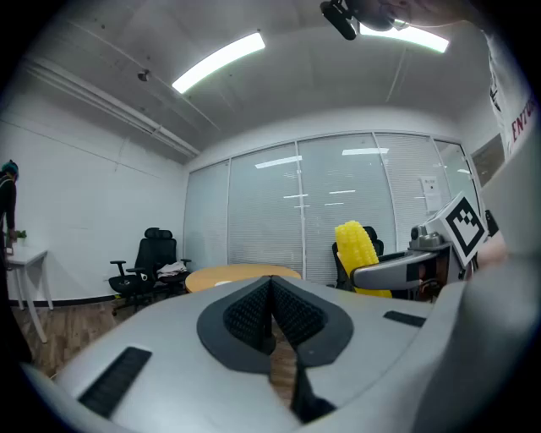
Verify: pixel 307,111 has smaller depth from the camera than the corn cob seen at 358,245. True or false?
False
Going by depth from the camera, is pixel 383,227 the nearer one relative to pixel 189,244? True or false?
True
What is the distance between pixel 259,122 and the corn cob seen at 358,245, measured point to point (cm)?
234 centimetres
